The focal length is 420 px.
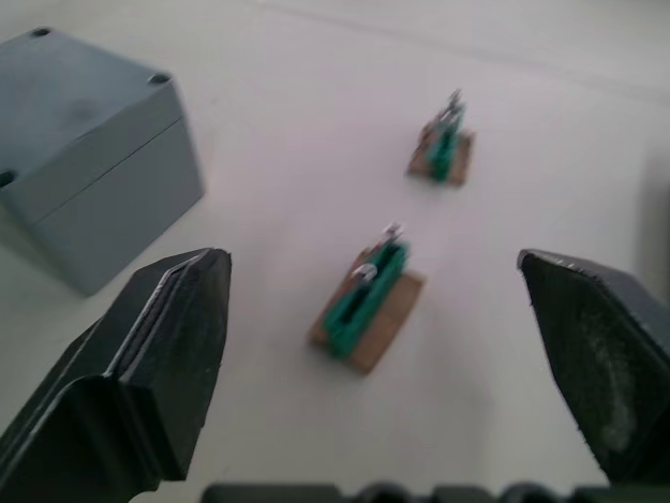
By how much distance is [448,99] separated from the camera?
0.754 ft

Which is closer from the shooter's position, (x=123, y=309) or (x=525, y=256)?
(x=123, y=309)

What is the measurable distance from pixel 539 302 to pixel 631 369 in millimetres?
30

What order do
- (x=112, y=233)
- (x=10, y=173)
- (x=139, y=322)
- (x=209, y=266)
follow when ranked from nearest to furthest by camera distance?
(x=139, y=322) < (x=209, y=266) < (x=10, y=173) < (x=112, y=233)

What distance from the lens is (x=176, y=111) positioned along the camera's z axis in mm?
150

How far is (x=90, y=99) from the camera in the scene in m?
0.134

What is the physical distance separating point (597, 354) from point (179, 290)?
71 mm

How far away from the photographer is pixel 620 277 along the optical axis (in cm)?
7.2

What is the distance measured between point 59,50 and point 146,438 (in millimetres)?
155

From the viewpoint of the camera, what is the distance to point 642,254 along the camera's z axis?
16.3 cm

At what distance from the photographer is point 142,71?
0.145 meters

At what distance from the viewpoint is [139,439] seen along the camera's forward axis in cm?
6.2

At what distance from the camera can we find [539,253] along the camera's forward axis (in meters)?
0.094

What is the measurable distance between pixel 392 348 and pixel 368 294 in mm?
20

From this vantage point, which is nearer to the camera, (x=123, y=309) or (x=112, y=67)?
(x=123, y=309)

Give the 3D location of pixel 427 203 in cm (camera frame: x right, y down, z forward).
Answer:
(3.9, -2.1, 18.1)

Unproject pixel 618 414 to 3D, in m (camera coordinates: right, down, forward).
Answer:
(0.045, 0.026, 0.066)

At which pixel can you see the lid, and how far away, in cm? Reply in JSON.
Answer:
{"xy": [72, 98], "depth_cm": 13.5}
